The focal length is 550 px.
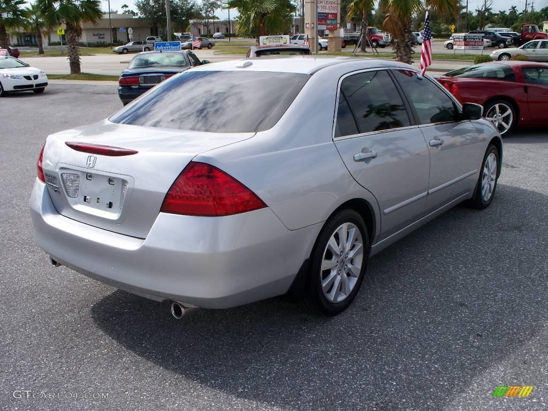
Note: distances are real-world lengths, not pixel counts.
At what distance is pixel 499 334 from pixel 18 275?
11.2ft

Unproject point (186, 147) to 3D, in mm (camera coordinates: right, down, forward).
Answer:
(-463, -307, 2904)

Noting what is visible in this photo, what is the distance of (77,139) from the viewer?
3.25m

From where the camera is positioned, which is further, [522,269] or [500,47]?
[500,47]

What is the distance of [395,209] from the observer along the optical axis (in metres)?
3.91

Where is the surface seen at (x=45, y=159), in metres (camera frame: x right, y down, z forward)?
(-1.40, -0.28, 3.38)

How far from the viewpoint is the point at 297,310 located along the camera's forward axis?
3.62 meters

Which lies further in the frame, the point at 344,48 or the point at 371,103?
the point at 344,48

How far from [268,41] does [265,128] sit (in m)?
17.8

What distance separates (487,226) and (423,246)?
89 centimetres

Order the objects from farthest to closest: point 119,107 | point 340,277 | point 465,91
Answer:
point 119,107, point 465,91, point 340,277

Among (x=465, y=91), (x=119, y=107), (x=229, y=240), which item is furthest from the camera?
(x=119, y=107)

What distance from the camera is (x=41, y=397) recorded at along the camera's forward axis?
273 centimetres

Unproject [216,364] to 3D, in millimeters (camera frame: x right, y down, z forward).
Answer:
(-316, 875, 3018)

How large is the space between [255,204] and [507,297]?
6.77 ft

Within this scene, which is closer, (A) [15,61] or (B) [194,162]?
(B) [194,162]

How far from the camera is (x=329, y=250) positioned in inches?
132

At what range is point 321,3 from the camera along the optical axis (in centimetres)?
2211

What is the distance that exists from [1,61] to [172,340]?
18984 mm

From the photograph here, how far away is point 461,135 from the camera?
4.82 metres

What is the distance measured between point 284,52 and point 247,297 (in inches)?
426

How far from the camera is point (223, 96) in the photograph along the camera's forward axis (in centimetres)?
356

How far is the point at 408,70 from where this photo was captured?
4.43 m
